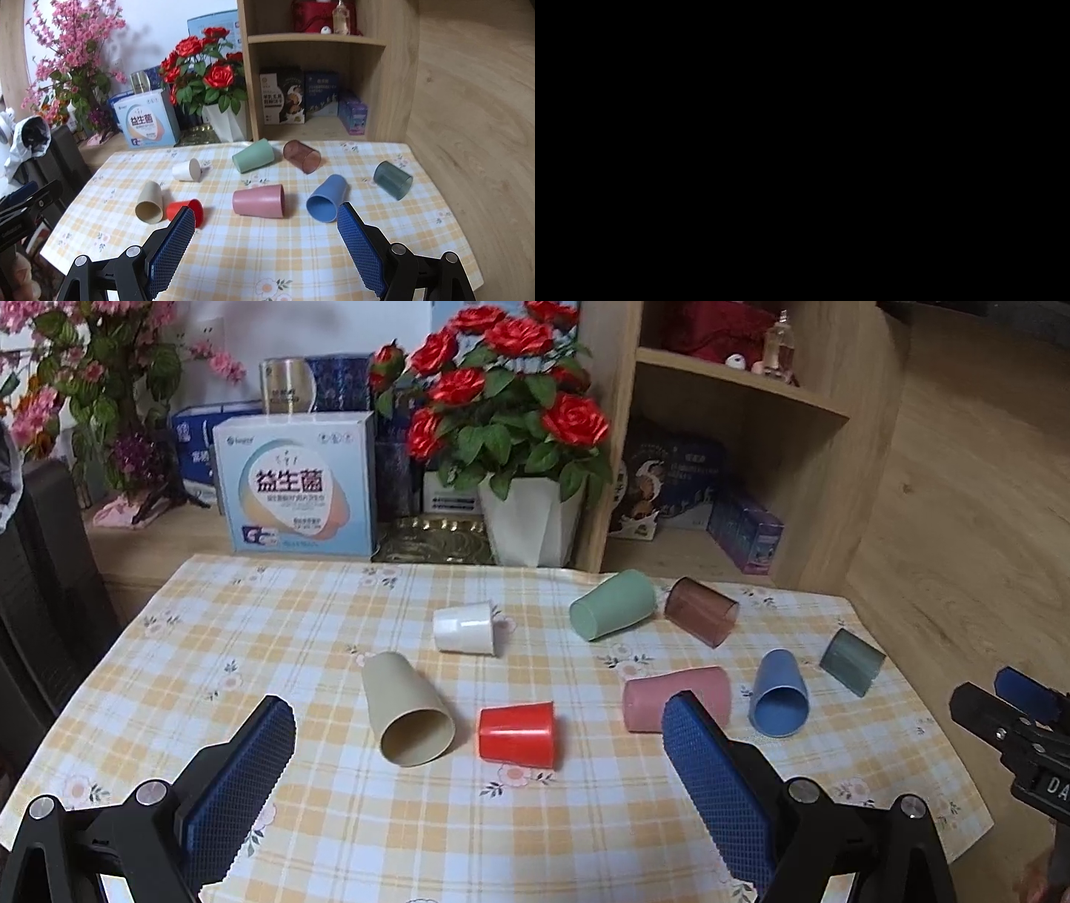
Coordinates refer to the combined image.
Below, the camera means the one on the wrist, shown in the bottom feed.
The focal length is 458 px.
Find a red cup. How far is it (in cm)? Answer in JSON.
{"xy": [519, 734], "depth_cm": 37.5}
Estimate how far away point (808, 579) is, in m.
0.685
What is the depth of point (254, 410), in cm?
83.4
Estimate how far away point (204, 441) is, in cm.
86.5
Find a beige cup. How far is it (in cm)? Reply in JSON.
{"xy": [405, 704], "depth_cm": 37.3}
